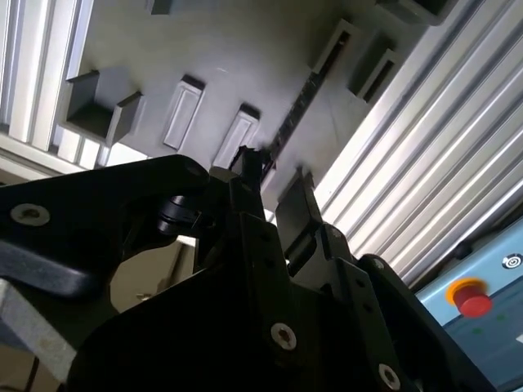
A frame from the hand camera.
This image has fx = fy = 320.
If the red button were picked up and set down at the grey moulded tray at (100, 122), which way would it have moved across the image: left or right? left
Is the red button narrow enough for the jaws at an opening of 0.05 meters? yes
If the robot picked up the grey moulded tray at (100, 122), which way would it have to carry it in the image to reach the red button, down or up? down
